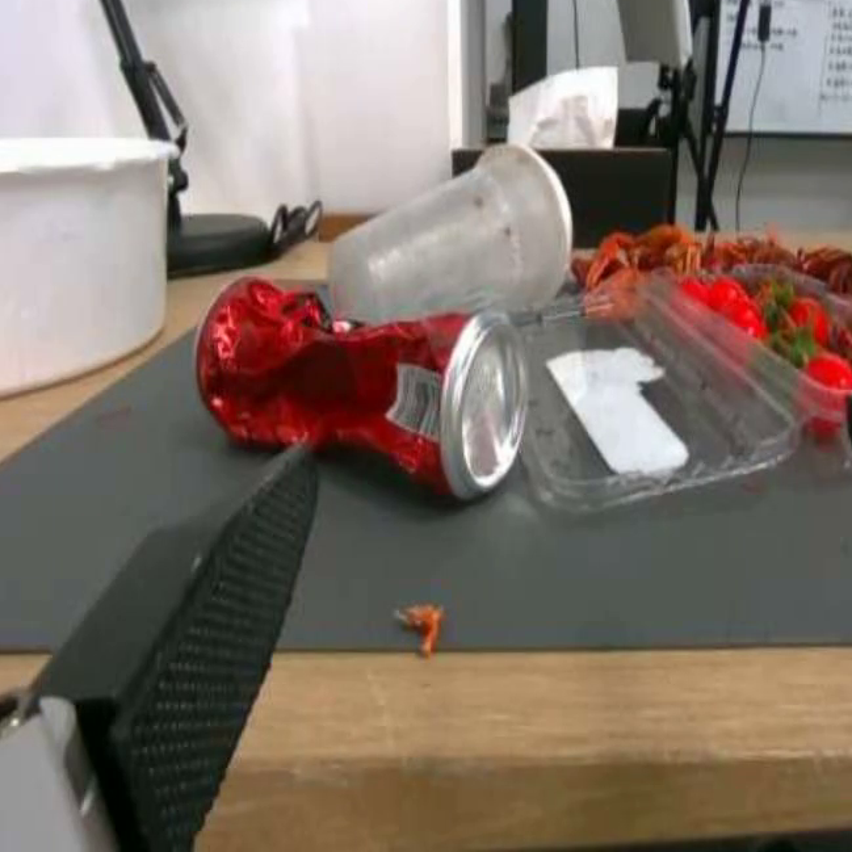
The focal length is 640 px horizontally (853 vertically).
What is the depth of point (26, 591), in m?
0.199
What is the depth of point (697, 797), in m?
0.147
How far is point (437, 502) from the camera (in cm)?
23.9
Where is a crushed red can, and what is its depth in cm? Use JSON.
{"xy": [427, 394], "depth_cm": 23.3}
